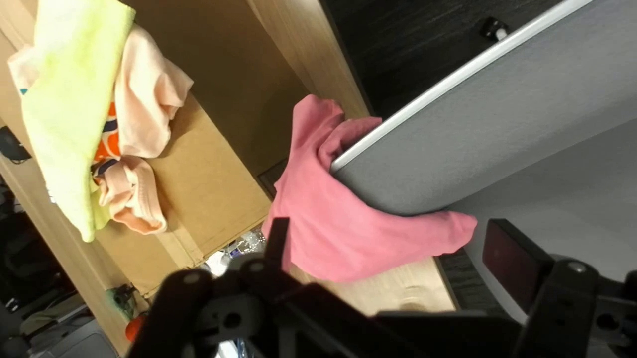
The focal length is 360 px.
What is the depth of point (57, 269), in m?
2.217
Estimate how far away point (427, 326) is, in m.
0.091
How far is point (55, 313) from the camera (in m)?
2.061
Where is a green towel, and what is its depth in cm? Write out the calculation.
Location: (82, 26)
Opposite edges: (22, 110), (105, 121)
Apparent size = √((105 - 22)² + (121 - 110)²) = 84 px
True size ≈ 10.2 cm
Depth = focal length · true size / apparent size = 360 · 10.2 / 84 = 43.7 cm
